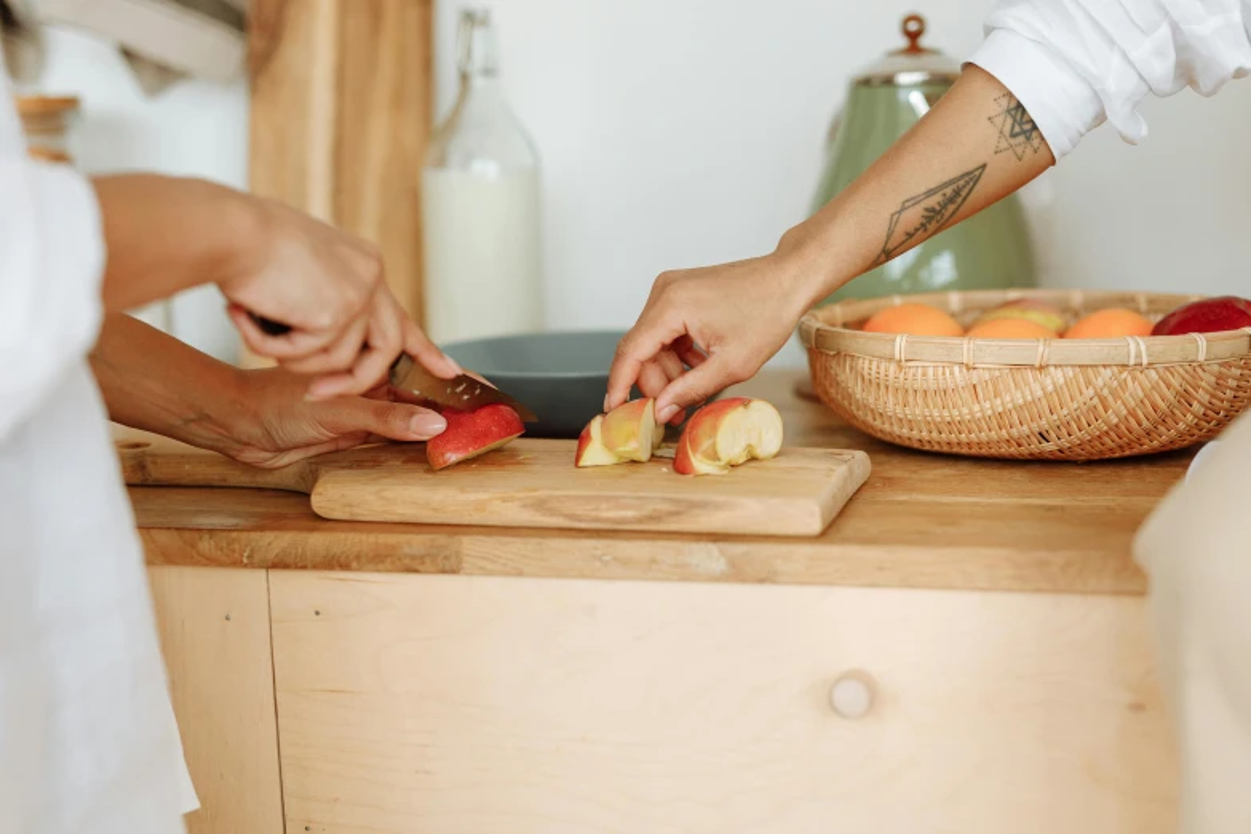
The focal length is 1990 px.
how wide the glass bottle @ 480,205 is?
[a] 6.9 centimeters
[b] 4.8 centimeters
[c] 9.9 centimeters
[c]
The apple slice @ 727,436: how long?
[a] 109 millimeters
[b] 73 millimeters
[b]
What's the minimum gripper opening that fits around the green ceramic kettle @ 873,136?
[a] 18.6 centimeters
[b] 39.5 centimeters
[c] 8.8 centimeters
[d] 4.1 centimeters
[a]
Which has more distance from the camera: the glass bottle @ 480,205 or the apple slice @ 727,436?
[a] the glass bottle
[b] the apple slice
[a]
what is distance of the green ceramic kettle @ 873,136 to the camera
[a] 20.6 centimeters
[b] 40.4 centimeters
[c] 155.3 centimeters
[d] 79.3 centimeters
[c]
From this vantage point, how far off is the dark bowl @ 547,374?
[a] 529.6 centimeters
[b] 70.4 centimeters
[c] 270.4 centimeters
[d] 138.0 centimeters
[d]
